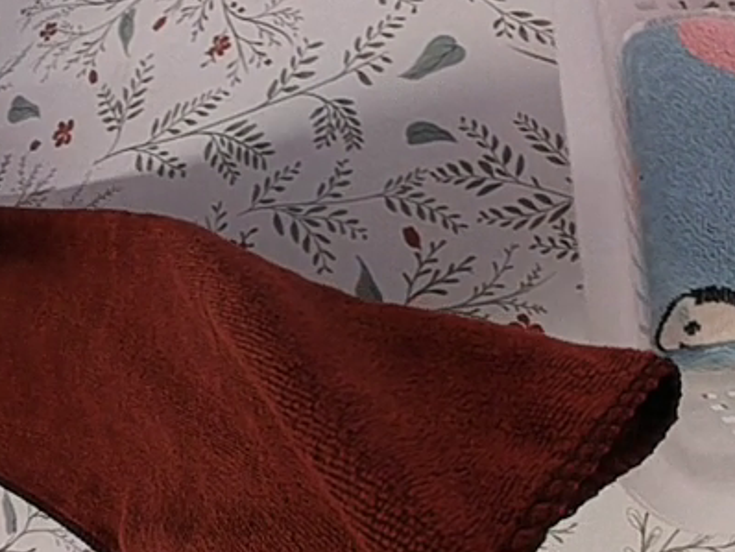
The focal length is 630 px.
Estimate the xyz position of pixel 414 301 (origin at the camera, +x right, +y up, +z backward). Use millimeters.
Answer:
(20, -11, -271)

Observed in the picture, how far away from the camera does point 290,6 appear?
309mm

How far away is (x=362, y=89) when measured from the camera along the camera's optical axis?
29.1cm

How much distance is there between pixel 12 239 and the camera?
1.034 feet

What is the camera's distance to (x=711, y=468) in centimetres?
14.9

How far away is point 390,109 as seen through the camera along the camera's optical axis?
286mm

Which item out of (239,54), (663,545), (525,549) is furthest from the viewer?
(239,54)

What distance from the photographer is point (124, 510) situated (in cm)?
26.9

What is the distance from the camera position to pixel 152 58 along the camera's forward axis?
1.071 feet

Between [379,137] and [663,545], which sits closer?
[663,545]

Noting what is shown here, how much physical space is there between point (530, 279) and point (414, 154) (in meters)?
0.077

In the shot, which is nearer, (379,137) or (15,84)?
(379,137)

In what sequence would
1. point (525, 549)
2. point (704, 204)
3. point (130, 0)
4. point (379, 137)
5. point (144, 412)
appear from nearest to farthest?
point (525, 549) → point (704, 204) → point (144, 412) → point (379, 137) → point (130, 0)

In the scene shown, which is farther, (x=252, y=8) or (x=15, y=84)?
(x=15, y=84)

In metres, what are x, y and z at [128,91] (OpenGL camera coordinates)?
(-0.136, 0.102, -0.327)

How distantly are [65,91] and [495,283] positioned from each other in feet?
0.901

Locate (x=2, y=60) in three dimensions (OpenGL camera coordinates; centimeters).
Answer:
(-25.0, 14.4, -36.2)

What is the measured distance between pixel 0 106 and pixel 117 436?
0.234 meters

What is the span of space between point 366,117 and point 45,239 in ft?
0.594

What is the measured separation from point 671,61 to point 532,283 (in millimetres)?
108

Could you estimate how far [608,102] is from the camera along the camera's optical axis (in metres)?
0.160

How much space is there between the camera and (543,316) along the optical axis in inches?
10.09

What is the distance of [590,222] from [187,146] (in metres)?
0.221
